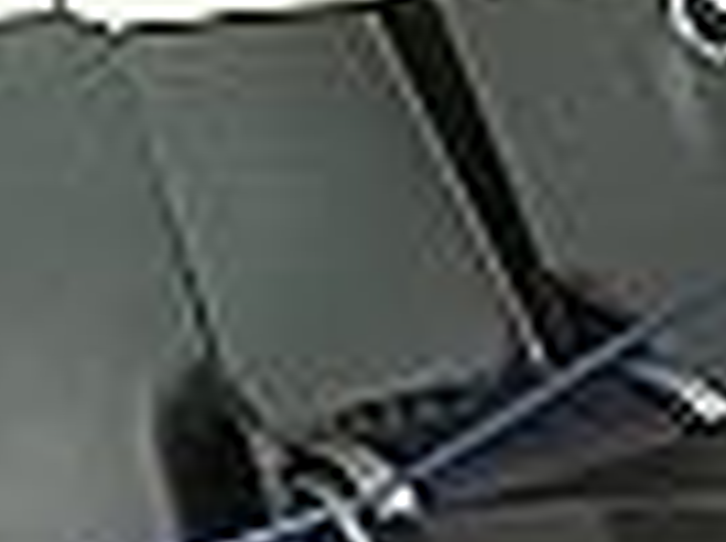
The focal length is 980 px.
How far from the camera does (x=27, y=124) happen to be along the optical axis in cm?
44.4

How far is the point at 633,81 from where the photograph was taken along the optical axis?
2.001 feet

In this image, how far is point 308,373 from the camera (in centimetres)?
48.3

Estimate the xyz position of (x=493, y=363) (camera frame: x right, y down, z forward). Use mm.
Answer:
(65, 48, 531)

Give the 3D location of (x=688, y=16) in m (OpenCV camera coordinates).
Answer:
(0.191, -0.154, 0.632)

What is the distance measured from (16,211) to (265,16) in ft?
0.69

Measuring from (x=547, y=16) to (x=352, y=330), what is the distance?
0.762 ft

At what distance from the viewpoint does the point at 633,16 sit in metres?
0.63

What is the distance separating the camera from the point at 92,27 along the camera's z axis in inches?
18.62

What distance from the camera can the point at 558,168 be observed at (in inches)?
22.20

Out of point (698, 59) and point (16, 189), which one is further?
point (698, 59)

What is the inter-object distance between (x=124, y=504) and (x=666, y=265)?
0.33 metres

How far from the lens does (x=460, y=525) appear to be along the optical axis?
33.1 cm

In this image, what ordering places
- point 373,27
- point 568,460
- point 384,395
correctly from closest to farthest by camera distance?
point 568,460, point 384,395, point 373,27

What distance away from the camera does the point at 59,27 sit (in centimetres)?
46.6

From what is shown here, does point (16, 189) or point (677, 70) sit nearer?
point (16, 189)

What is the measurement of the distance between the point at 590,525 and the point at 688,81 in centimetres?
39.9

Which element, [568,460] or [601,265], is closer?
[568,460]

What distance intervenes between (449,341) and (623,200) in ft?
0.44

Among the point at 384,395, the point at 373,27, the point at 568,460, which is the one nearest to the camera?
the point at 568,460

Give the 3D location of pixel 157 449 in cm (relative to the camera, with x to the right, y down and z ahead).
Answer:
(-8.9, 7.8, 41.8)

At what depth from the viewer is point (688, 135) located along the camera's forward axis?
2.011ft

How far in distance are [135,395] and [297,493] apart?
93 mm
